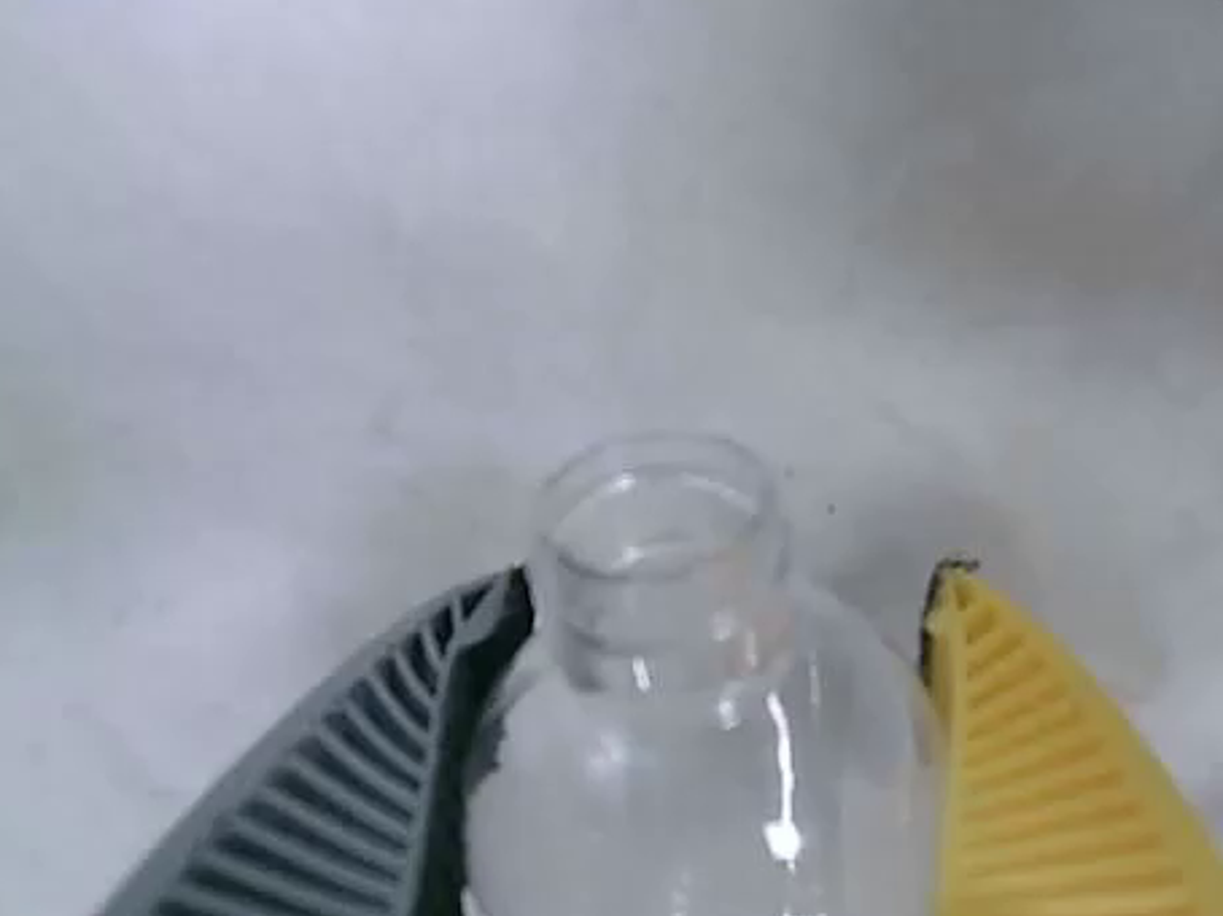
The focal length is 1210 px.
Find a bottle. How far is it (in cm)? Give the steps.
Position in the image: (704, 796)
Opposite edges: (475, 750), (938, 750)
Size in the image = 938 - 475 = 463 px
Real size ≈ 5.0 cm
Distance from the camera = focal length * real size / size in the image = 1210 * 5.0 / 463 = 13.1 cm
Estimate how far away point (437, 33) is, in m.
0.12
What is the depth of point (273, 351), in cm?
13.2
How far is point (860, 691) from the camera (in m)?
0.13
